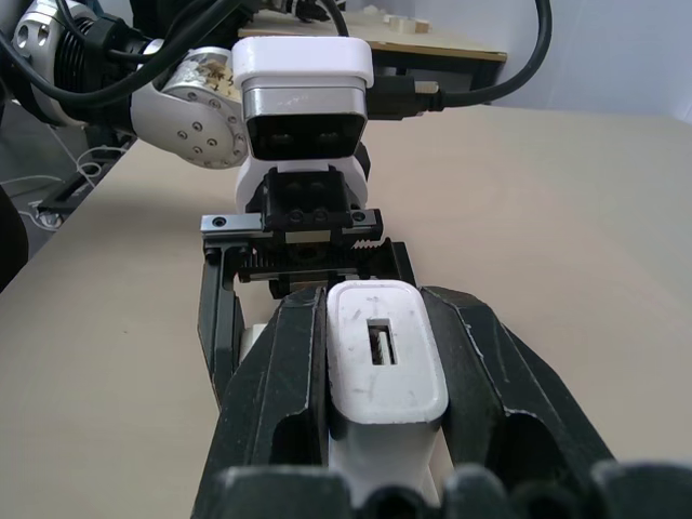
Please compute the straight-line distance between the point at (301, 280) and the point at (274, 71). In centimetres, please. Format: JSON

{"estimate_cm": 8.8}

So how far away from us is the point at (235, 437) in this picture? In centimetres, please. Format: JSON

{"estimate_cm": 5.8}

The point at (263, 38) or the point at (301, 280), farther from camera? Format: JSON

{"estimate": "point at (301, 280)"}

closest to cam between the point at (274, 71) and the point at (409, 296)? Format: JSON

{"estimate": "point at (409, 296)"}

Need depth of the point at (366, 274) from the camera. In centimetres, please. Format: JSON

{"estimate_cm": 18.7}

